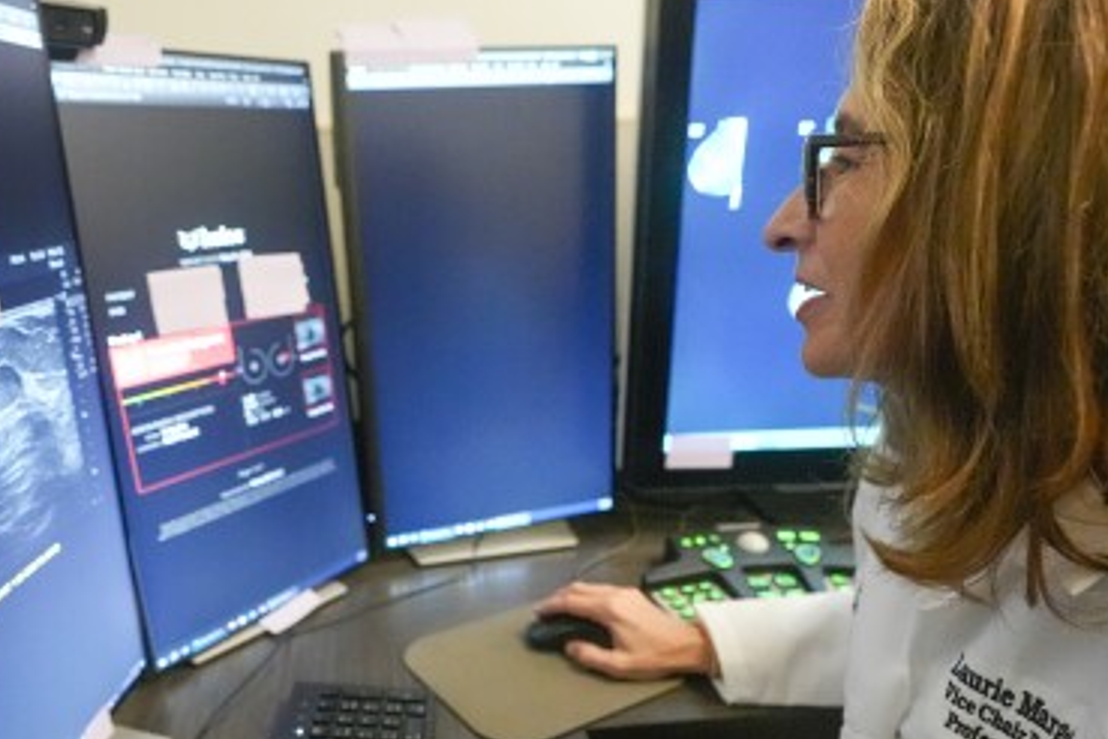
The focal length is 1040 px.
(1) Along its longest axis, how long is the computer monitor at (217, 334) in mm?
Solution: approximately 519 mm
(2) Give me the depth of the computer monitor at (217, 334). Measure in mm.
Solution: approximately 927 mm
